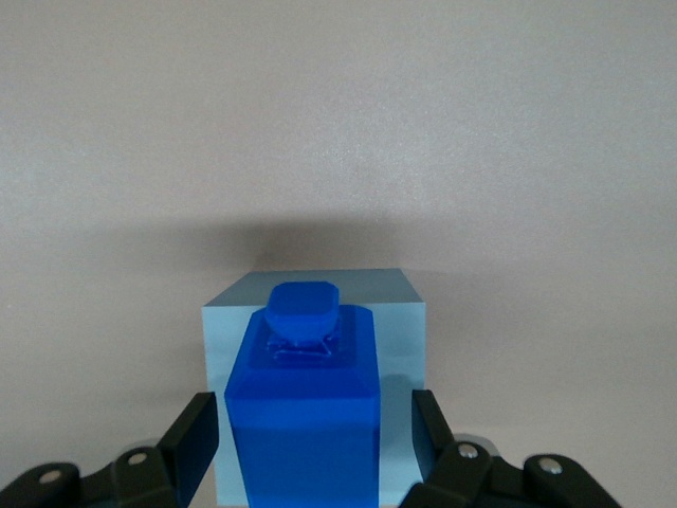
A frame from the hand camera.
Guess how far point (x=316, y=24) is from the lens. Answer in mm. Just the number.
222
Guess how far point (x=549, y=123) is from the lens. Answer in mm. Just the number.
228
Guess how far point (x=553, y=73) is from the lens. Answer in mm. Just the number.
225
